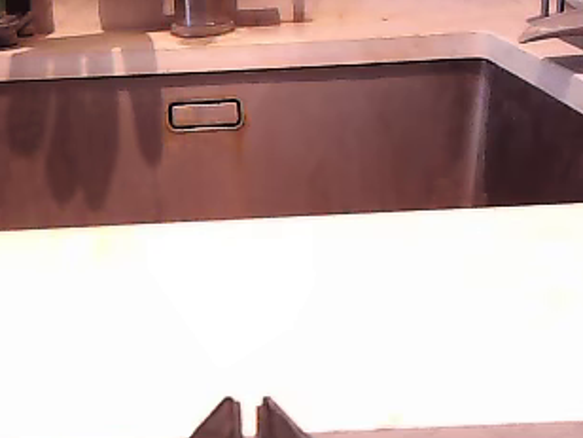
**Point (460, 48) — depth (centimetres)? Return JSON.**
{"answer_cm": 69.3}

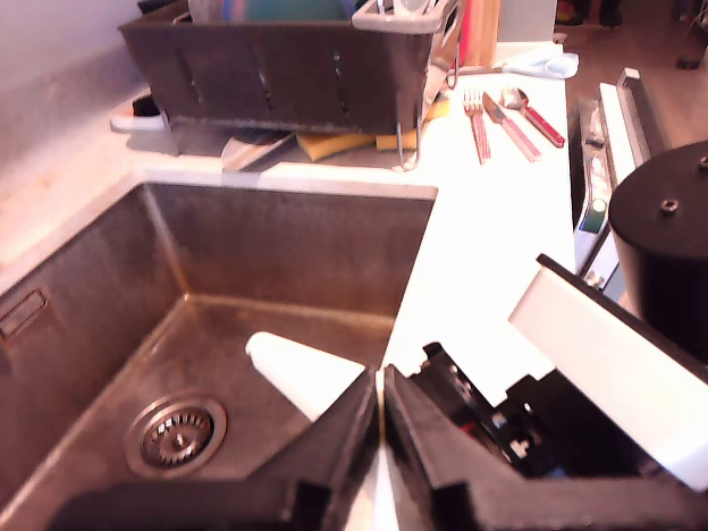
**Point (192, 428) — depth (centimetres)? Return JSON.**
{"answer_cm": 60.0}

